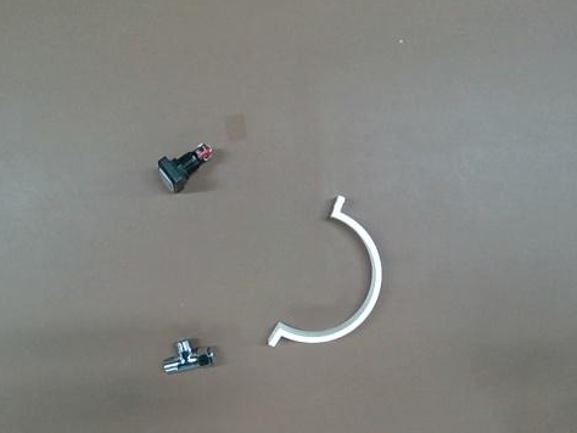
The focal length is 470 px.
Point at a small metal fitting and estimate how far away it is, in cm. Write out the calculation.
Location: (189, 359)
Endpoints: (184, 339), (190, 369)
Span in pixels = √((190 - 184)² + (369 - 339)²) = 31 px
Actual span ≈ 3.7 cm
Distance from the camera = focal length · actual span / span in pixels = 470 · 3.7 / 31 = 56.1 cm
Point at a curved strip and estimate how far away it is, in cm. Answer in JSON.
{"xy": [281, 330], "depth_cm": 55.5}
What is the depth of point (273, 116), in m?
0.553
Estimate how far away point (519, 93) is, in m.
0.540
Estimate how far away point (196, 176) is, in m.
0.563
